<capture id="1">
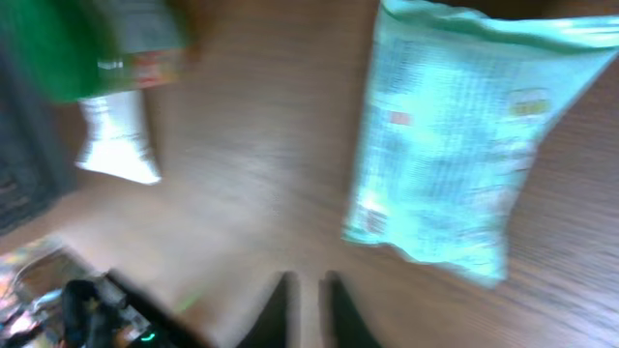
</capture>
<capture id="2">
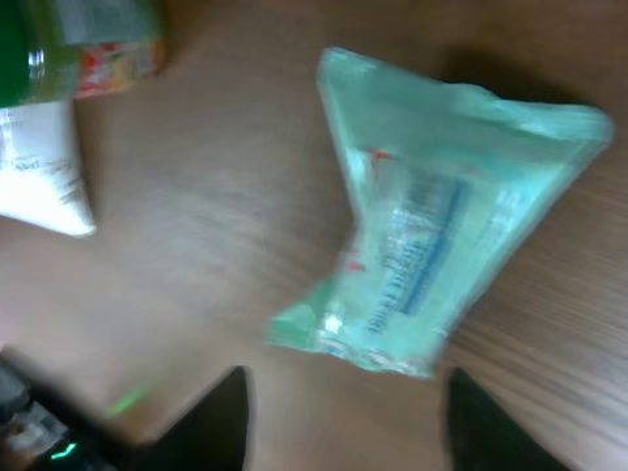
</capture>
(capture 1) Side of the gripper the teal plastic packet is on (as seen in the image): right
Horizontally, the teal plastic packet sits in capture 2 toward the right.
